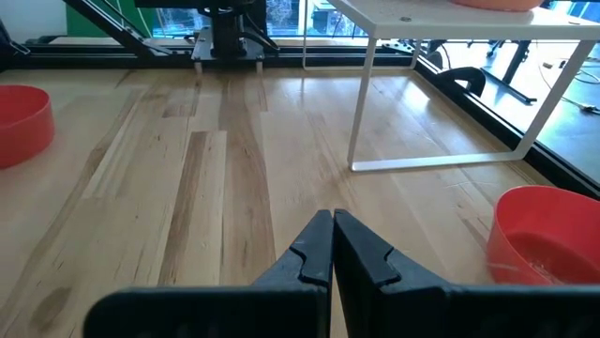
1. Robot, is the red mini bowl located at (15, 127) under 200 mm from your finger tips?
No.
